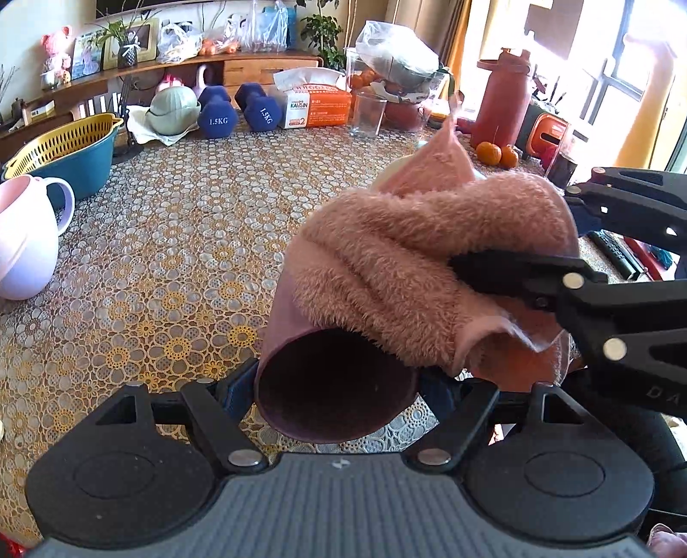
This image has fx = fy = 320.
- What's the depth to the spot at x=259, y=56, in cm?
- I'd estimate 128.1 centimeters.
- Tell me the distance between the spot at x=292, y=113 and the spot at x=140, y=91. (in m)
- Around 1.594 meters, point to point.
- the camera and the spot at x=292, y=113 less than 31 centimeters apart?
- nope
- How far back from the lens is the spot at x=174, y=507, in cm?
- The depth is 4.1 centimeters.
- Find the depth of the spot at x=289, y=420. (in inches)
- It's about 5.1 inches away.
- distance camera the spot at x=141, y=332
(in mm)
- Looks like 206 millimeters.
